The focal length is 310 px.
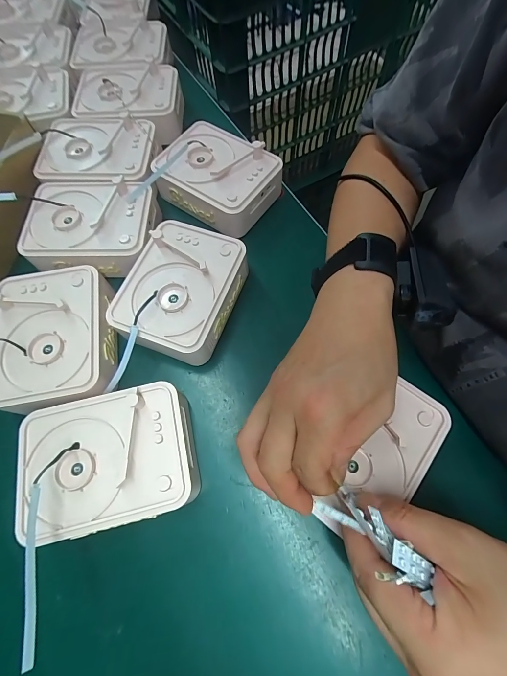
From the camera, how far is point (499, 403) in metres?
0.242

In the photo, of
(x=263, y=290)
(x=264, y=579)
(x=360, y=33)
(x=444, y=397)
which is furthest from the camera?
(x=360, y=33)

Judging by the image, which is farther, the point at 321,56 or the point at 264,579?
the point at 321,56

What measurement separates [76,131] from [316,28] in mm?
434

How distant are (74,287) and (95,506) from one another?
0.621 feet

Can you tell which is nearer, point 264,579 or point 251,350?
point 264,579

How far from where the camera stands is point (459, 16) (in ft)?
0.656

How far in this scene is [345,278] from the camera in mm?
222

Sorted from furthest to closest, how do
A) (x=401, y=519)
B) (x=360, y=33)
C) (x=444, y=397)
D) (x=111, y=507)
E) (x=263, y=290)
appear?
(x=360, y=33) > (x=263, y=290) > (x=444, y=397) > (x=111, y=507) > (x=401, y=519)

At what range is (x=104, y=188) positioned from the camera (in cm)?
32.8

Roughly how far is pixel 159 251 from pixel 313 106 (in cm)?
55.8

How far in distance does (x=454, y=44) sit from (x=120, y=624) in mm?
472

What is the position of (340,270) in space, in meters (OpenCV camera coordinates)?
(0.065, -0.050, 0.229)

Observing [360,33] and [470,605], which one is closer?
[470,605]

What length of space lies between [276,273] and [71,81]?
0.398 meters

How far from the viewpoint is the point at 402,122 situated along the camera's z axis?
0.241m

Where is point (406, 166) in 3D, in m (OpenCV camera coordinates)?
(0.132, -0.148, 0.263)

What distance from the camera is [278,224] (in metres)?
0.363

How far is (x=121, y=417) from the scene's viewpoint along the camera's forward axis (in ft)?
0.794

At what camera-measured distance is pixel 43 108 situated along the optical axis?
1.236 ft

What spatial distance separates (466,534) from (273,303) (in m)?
0.250

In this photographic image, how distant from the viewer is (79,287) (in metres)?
0.288

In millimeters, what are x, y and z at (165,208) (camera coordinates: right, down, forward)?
(-106, -156, 369)
